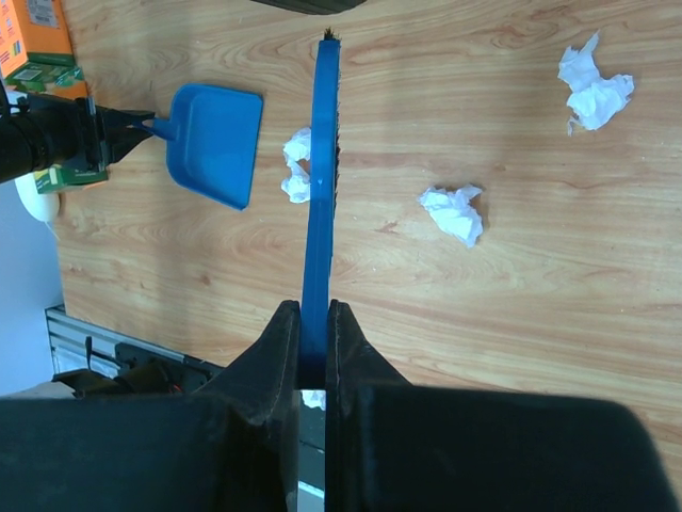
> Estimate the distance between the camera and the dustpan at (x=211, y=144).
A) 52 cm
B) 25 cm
A
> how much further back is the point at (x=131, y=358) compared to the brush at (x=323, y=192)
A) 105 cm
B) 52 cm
B
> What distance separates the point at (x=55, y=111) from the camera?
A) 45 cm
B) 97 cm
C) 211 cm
A
